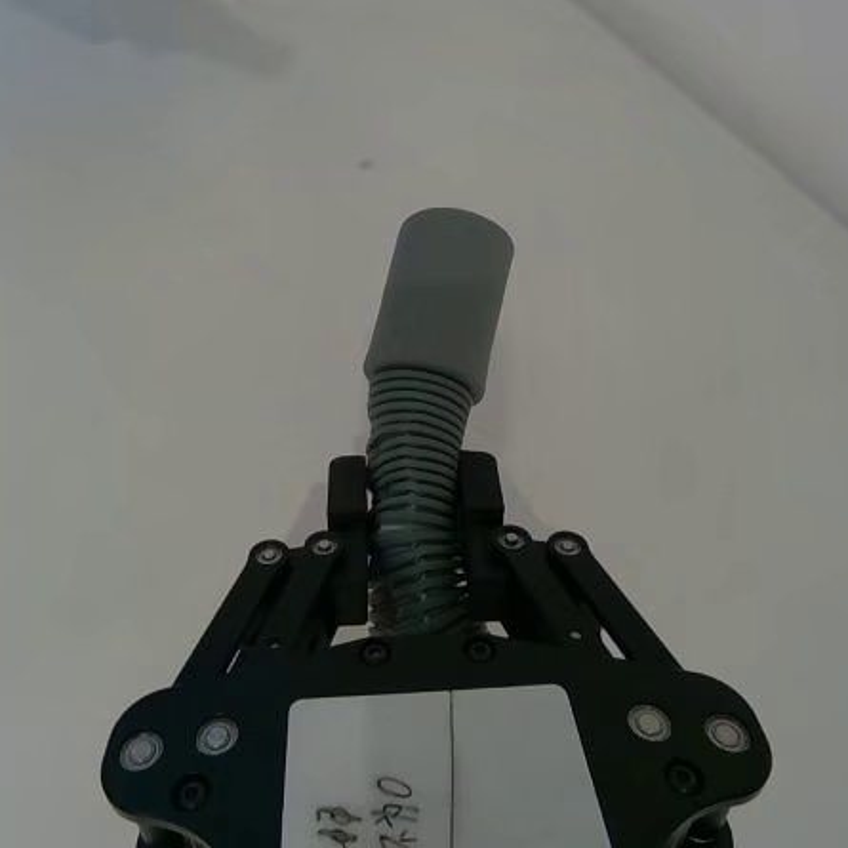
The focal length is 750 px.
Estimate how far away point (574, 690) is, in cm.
11.3
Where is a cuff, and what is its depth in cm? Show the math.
Position in the image: (437, 305)
Opposite edges: (385, 286), (498, 314)
Apparent span = √((498 − 385)² + (314 − 286)²) = 116 px
Physical span ≈ 2.7 cm
Depth = focal length × physical span ÷ apparent span = 750 × 2.7 ÷ 116 = 17.5 cm
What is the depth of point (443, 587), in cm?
15.0
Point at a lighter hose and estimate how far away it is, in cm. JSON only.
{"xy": [414, 431], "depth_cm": 16.2}
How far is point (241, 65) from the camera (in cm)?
32.2
